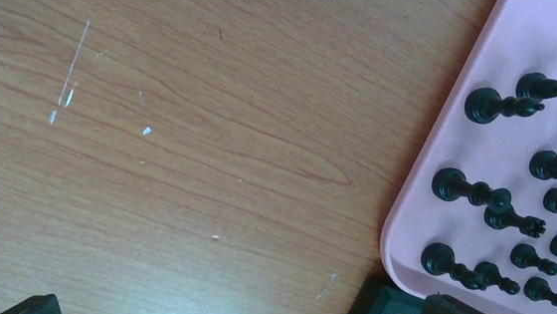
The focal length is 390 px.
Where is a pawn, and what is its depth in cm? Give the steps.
Pixel: (451, 184)
Edges: (433, 180), (510, 199)
Apparent size = sqrt((510 - 433)^2 + (199 - 180)^2) = 79 px
Physical size: about 3.9 cm
Depth = focal length * physical size / apparent size = 390 * 3.9 / 79 = 19.3 cm
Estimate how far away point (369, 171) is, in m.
0.208
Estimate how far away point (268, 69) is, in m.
0.184
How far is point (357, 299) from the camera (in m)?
0.224
